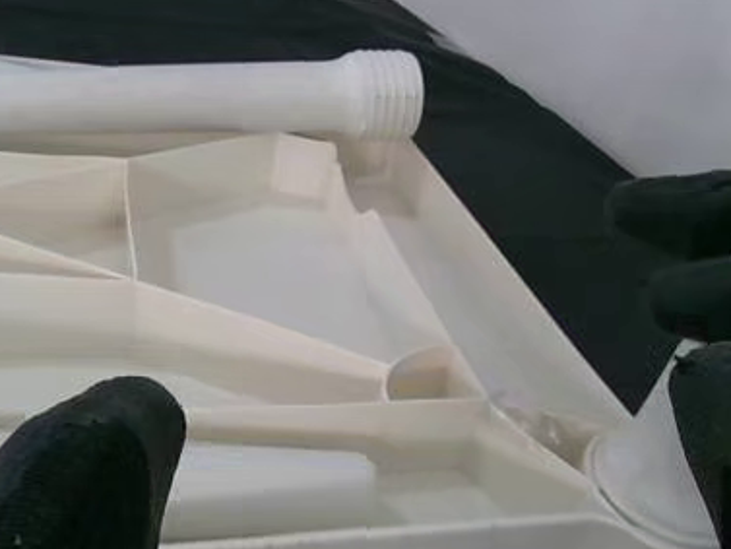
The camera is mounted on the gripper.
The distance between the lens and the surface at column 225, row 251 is 34.0 centimetres.
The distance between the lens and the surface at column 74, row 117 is 36.0 centimetres.
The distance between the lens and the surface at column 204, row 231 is 34.9 centimetres.
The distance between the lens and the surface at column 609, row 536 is 22.3 centimetres.
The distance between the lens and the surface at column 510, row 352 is 31.4 centimetres.
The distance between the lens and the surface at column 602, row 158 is 59.8 centimetres.
